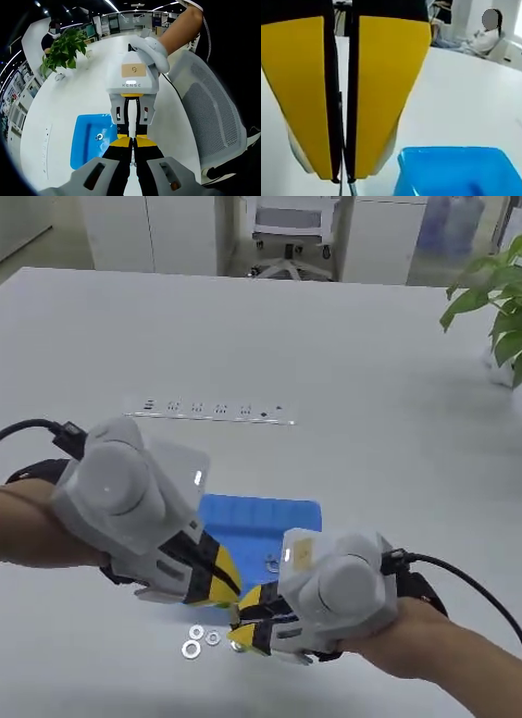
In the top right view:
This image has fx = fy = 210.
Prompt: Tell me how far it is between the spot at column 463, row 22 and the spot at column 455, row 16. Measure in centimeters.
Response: Somewhere around 22.3 cm.

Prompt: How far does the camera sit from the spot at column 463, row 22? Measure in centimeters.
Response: Depth: 424.3 cm.

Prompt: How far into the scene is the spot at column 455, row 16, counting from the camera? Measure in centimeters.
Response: Roughly 417.6 cm.

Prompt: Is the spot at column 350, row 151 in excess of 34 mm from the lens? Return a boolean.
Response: True

